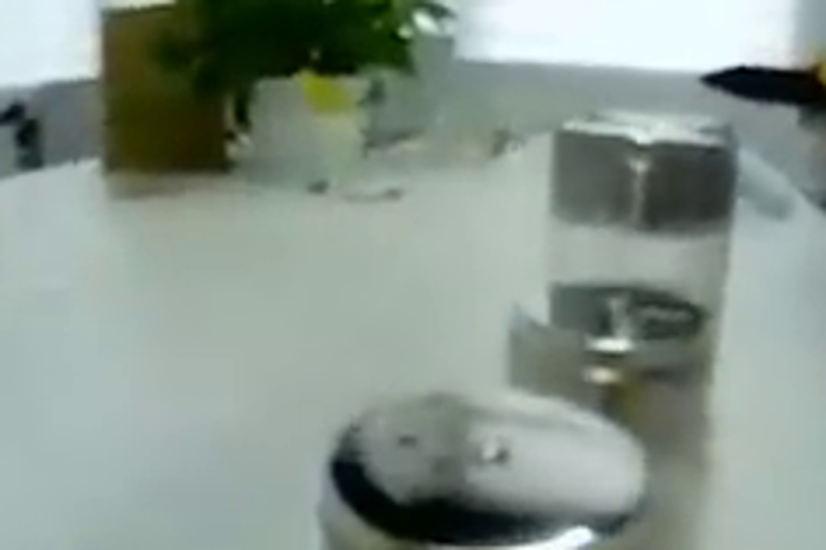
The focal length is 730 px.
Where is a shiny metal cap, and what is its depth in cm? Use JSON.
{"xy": [624, 169], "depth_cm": 18.8}
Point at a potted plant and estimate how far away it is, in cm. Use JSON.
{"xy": [299, 19], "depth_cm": 83.5}
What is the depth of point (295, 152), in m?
0.864
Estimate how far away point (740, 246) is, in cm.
61.8
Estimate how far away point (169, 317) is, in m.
0.397
